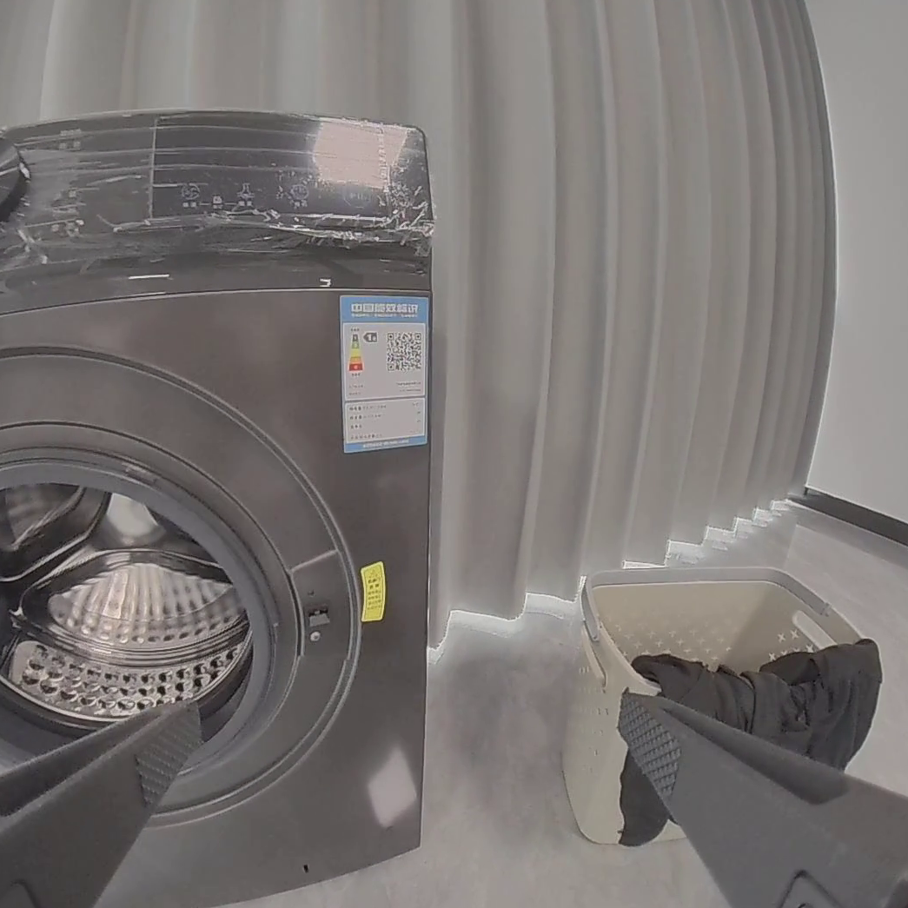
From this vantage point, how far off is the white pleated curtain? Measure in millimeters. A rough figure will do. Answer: 834 mm
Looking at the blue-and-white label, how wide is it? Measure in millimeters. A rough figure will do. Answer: 62 mm
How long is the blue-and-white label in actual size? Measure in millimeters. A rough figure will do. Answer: 109 mm
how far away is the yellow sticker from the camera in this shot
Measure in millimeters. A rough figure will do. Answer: 362 mm
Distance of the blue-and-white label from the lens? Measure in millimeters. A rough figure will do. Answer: 312 mm
